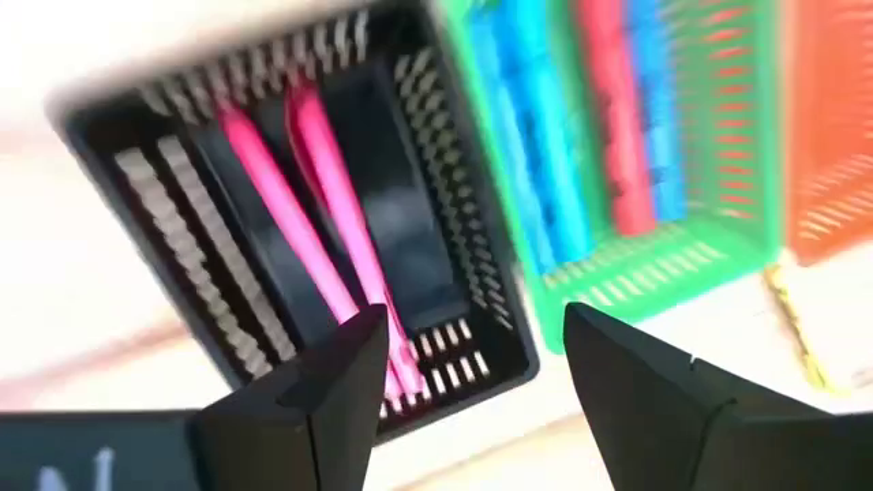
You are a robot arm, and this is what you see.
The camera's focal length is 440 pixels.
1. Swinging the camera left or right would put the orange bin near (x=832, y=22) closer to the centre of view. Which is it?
right
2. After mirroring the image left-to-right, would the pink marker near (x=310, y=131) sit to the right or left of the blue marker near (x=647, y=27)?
right
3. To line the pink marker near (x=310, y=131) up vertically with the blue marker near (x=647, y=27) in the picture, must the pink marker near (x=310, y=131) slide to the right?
yes
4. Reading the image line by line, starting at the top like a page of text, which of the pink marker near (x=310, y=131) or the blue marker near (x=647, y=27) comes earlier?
the blue marker
